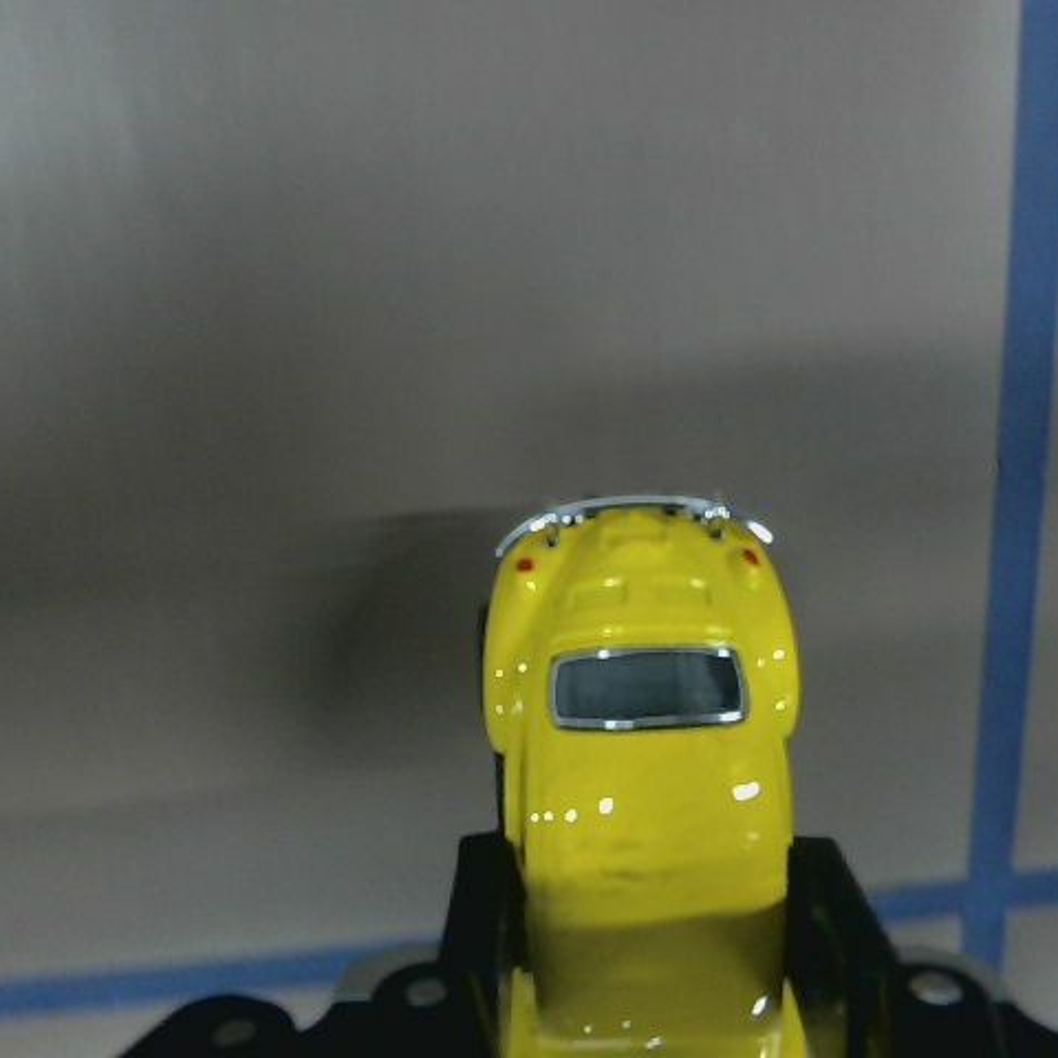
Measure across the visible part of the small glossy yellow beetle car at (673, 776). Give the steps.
Physical span ≈ 4.0 cm
Edge pixels: (500, 780), (786, 775)
Apparent span = sqrt((786 - 500)^2 + (780 - 775)^2) = 286 px
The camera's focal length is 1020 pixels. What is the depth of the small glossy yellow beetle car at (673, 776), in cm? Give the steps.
Distance = focal length * physical span / apparent span = 1020 * 4.0 / 286 = 14.3 cm
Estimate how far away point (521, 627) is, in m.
0.148
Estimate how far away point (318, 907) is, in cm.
22.3
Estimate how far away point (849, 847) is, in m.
0.230
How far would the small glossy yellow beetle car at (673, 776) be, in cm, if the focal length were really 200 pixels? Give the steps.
Distance = focal length * physical span / apparent span = 200 * 4.0 / 286 = 2.8 cm
